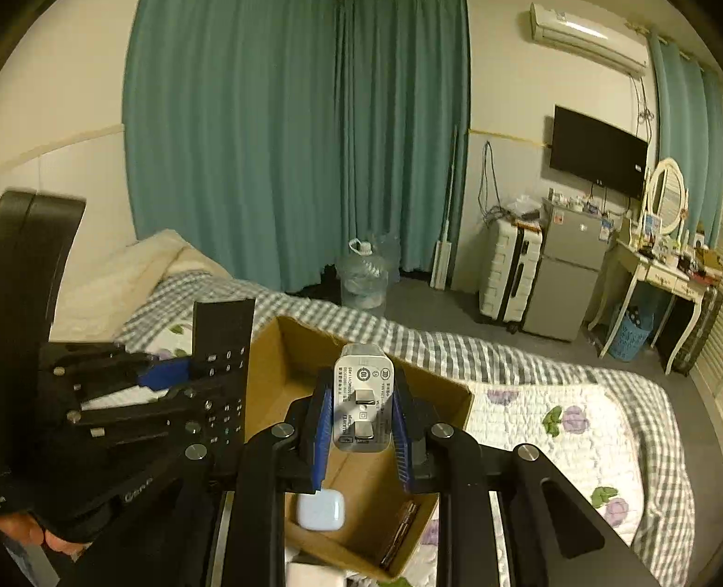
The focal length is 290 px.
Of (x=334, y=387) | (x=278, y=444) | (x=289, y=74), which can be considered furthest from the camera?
(x=289, y=74)

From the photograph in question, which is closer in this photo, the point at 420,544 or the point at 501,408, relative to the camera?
the point at 420,544

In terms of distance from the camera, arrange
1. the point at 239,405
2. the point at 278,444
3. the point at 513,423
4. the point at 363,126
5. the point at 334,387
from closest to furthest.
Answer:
the point at 278,444 → the point at 334,387 → the point at 239,405 → the point at 513,423 → the point at 363,126

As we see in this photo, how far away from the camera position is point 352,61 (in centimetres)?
156.6

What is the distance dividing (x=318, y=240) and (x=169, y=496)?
1948 millimetres

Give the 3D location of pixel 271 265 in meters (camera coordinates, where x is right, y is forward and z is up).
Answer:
(-0.496, 1.535, 0.156)

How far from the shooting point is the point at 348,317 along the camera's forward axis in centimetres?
47.5

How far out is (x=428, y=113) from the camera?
64.56 inches

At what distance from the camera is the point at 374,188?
6.571 feet

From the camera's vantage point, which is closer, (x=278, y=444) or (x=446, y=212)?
(x=278, y=444)

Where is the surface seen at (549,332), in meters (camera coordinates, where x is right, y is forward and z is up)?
(1.134, 1.452, -0.228)

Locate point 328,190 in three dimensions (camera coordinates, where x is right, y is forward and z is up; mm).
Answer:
(-232, 1929, 724)

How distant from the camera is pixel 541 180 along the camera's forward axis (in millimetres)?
1441

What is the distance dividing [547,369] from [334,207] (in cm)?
190.5

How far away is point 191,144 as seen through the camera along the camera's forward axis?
0.894 meters

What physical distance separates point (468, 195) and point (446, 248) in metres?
0.409

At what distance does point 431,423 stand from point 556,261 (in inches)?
62.92

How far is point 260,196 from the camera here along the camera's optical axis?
133.1 cm

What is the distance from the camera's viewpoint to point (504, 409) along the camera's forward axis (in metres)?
0.312

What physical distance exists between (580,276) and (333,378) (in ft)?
5.531

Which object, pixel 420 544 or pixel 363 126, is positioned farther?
pixel 363 126

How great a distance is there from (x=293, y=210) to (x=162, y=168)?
87.2cm

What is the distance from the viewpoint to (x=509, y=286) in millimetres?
1445
